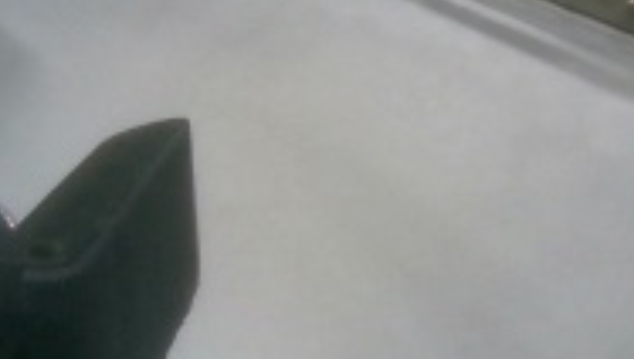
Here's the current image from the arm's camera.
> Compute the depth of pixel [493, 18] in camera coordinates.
254 millimetres
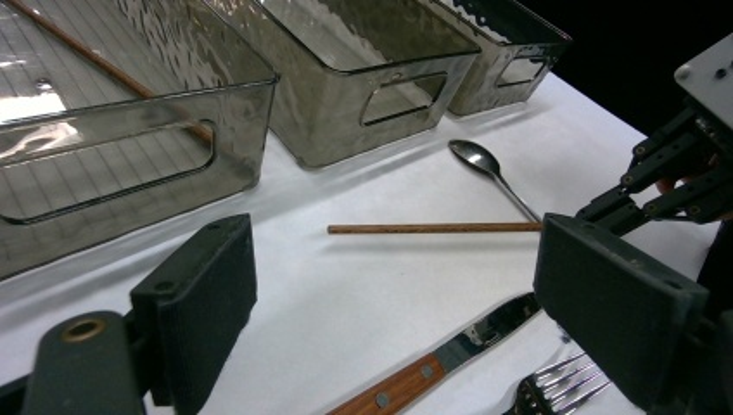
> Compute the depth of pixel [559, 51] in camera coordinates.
386 millimetres
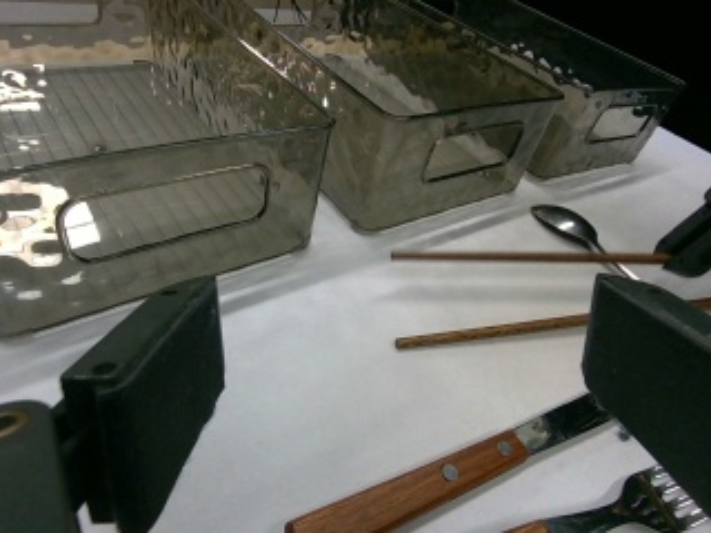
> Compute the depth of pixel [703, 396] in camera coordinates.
70 millimetres
